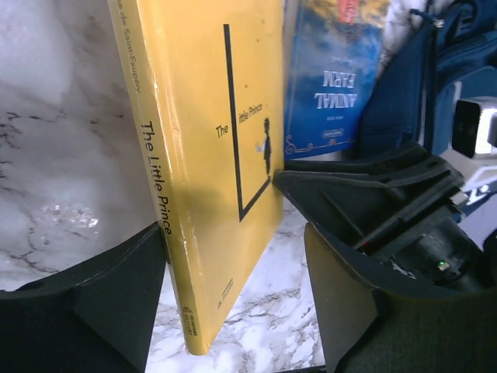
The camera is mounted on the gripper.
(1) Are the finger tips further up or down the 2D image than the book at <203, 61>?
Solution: Down.
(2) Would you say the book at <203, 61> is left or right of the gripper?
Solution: left
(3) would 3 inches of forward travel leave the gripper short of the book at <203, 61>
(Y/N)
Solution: N.
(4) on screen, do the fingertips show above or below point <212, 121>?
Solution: Below.
